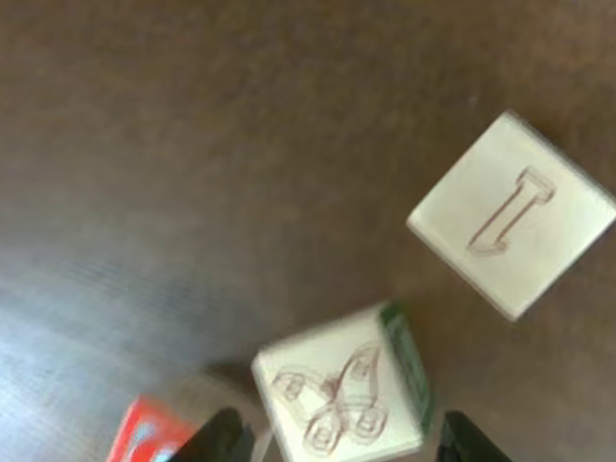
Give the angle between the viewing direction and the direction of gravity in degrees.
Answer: 17
